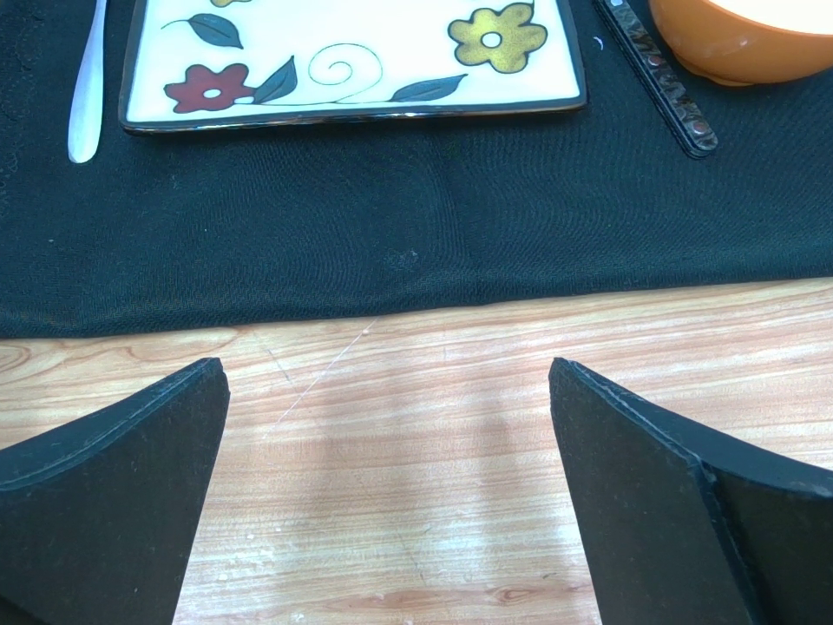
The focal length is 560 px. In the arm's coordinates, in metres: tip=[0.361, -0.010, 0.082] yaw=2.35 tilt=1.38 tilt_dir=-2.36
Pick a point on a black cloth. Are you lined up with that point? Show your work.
Black cloth: pixel (340, 220)
Where the gripper would land if it went straight down: (391, 442)
Offset right in the image ≈ -0.021 m
Offset up in the image ≈ 0.091 m
Image right, in the arm's axes = (cos(yaw), sin(yaw)) = (cos(2.35), sin(2.35)) = (-0.703, 0.711)
Image up, in the arm's axes = (-sin(yaw), cos(yaw)) = (-0.711, -0.703)
Move = offset right * image right + offset up * image up = -0.021 * (-0.703, 0.711) + 0.091 * (-0.711, -0.703) = (-0.050, -0.079) m
Goal = tip + move = (0.361, -0.010) + (-0.050, -0.079) = (0.311, -0.089) m
Length of the move = sqrt((-0.050)^2 + (-0.079)^2) = 0.093 m
Lined up (within 0.02 m)? 0.093 >= 0.02, so no
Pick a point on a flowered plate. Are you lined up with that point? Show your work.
Flowered plate: pixel (236, 62)
Where the gripper would land if it went straight down: (391, 442)
Offset right in the image ≈ -0.075 m
Offset up in the image ≈ 0.181 m
Image right, in the arm's axes = (cos(yaw), sin(yaw)) = (cos(2.35), sin(2.35)) = (-0.703, 0.711)
Image up, in the arm's axes = (-sin(yaw), cos(yaw)) = (-0.711, -0.703)
Move = offset right * image right + offset up * image up = -0.075 * (-0.703, 0.711) + 0.181 * (-0.711, -0.703) = (-0.076, -0.181) m
Goal = tip + move = (0.361, -0.010) + (-0.076, -0.181) = (0.285, -0.191) m
Length of the move = sqrt((-0.076)^2 + (-0.181)^2) = 0.196 m
Lined up (within 0.02 m)? 0.196 >= 0.02, so no
